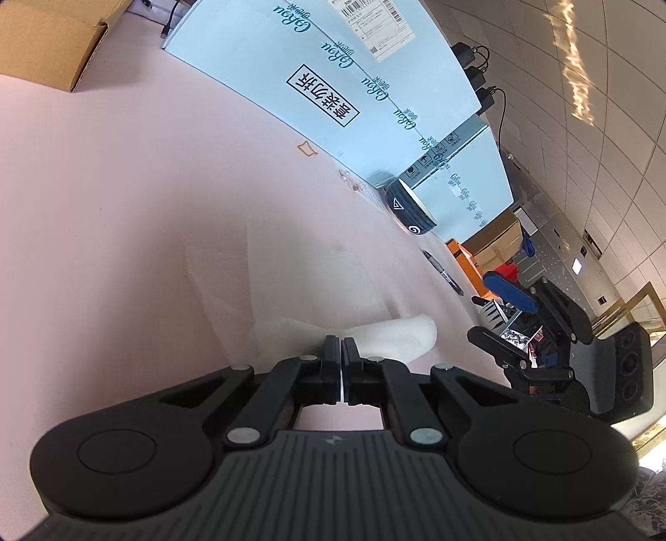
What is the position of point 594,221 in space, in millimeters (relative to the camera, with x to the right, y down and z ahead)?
(4081, -780, 3574)

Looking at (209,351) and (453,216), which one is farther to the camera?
(453,216)

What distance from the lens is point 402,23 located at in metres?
0.331

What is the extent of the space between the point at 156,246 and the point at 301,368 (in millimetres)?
84

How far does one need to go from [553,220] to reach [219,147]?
6.535 m

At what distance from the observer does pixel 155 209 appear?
13.5 cm

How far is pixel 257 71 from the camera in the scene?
0.343 m

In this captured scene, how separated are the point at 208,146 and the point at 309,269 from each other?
124 millimetres

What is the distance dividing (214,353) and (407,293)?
266 mm

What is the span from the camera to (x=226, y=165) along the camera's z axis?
0.708 ft

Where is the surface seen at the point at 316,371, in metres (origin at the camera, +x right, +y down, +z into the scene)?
(-0.006, 0.037, 0.111)

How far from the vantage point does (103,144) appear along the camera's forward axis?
12.6 centimetres

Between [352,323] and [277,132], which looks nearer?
[352,323]

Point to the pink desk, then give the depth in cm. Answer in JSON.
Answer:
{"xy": [104, 208], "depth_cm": 10.9}

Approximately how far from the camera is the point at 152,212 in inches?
5.23

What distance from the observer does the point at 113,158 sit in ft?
0.418

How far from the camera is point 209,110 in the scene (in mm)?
257

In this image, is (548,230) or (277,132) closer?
(277,132)
